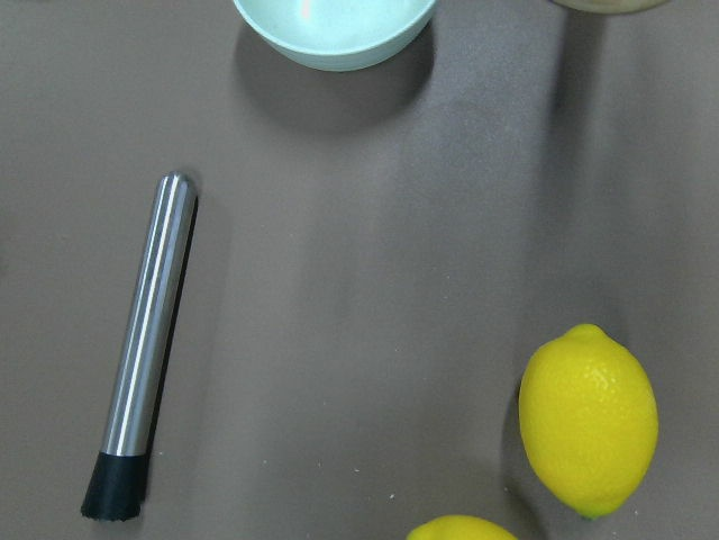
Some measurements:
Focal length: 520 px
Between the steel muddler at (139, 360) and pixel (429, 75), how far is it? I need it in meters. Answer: I get 0.254 meters.
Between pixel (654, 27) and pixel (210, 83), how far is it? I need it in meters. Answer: I get 0.292 meters.
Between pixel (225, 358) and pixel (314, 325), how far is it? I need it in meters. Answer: I get 0.059 meters.
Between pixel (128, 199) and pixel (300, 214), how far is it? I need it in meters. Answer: I get 0.118 meters.
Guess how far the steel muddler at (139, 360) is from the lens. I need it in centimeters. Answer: Estimated at 30.8 centimeters.
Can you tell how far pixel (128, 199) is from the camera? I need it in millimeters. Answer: Pixel (128, 199) sits about 348 millimeters away.
